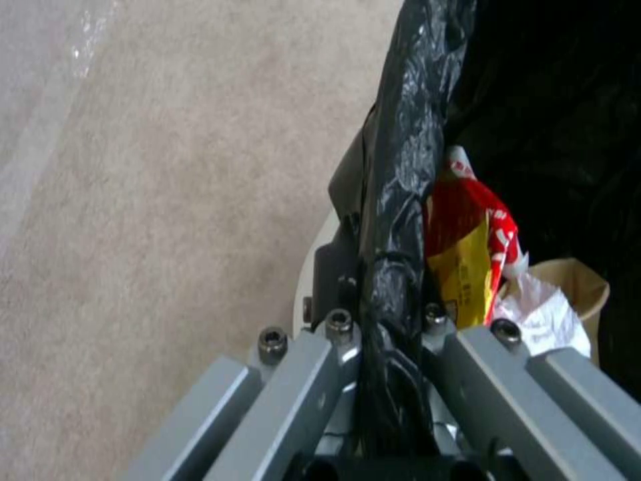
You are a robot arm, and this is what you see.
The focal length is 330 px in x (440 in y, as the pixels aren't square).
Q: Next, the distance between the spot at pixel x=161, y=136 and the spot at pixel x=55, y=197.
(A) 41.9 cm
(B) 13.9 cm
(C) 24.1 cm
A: (B)
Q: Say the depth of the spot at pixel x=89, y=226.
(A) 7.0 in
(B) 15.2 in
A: (B)
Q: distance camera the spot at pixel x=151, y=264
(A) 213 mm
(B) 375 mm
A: (B)
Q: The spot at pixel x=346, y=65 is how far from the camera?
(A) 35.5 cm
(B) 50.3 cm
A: (B)
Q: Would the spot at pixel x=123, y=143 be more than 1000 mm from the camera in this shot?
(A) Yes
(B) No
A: (B)
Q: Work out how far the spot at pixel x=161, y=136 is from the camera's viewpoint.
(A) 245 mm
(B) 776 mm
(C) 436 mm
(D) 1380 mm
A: (C)
